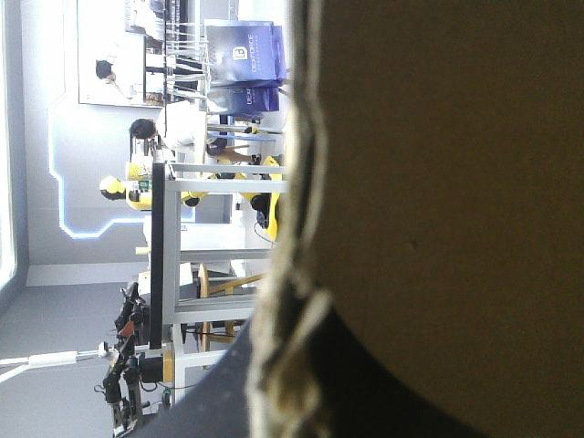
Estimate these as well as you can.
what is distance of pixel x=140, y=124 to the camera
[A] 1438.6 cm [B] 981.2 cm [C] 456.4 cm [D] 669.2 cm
[C] 456.4 cm

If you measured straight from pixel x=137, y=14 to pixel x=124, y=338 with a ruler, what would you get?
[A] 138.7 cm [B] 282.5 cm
[B] 282.5 cm

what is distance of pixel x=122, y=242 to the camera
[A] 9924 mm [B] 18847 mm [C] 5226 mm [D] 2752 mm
[C] 5226 mm

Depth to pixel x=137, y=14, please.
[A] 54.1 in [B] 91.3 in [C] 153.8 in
[C] 153.8 in

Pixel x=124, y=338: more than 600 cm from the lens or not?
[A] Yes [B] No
[B] No

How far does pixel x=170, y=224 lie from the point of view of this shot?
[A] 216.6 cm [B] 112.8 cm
[A] 216.6 cm

